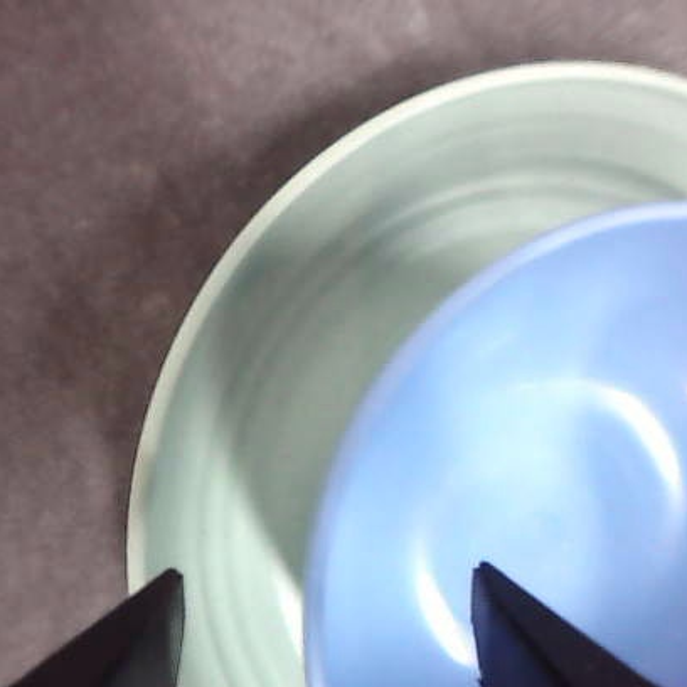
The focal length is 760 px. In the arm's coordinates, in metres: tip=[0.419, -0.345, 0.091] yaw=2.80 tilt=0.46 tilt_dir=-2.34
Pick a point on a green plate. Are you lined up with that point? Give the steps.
Green plate: pixel (489, 160)
Spot straight below the gripper: (332, 585)
Error right in the picture ≈ 0.042 m
Error up in the picture ≈ 0.087 m
Picture right, in the arm's axes = (cos(yaw), sin(yaw)) = (cos(2.80), sin(2.80)) = (-0.942, 0.335)
Picture up, in the arm's axes = (-sin(yaw), cos(yaw)) = (-0.335, -0.942)
Move = error right · picture right + error up · picture up = 0.042 · (-0.942, 0.335) + 0.087 · (-0.335, -0.942) = (-0.069, -0.068) m
New position = tip + move = (0.419, -0.345) + (-0.069, -0.068) = (0.350, -0.413) m
Length of the move = √((-0.069)² + (-0.068)²) = 0.097 m
Lined up (within 0.02 m)? 0.097 ≥ 0.02, so no
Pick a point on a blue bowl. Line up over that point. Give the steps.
Blue bowl: pixel (618, 420)
Spot straight below the gripper: (332, 585)
Error right in the picture ≈ 0.076 m
Error up in the picture ≈ 0.029 m
Picture right, in the arm's axes = (cos(yaw), sin(yaw)) = (cos(2.80), sin(2.80)) = (-0.942, 0.335)
Picture up, in the arm's axes = (-sin(yaw), cos(yaw)) = (-0.335, -0.942)
Move = error right · picture right + error up · picture up = 0.076 · (-0.942, 0.335) + 0.029 · (-0.335, -0.942) = (-0.081, -0.002) m
New position = tip + move = (0.419, -0.345) + (-0.081, -0.002) = (0.338, -0.347) m
Length of the move = √((-0.081)² + (-0.002)²) = 0.081 m
Already lined up (within 0.02 m)? 0.081 ≥ 0.02, so no
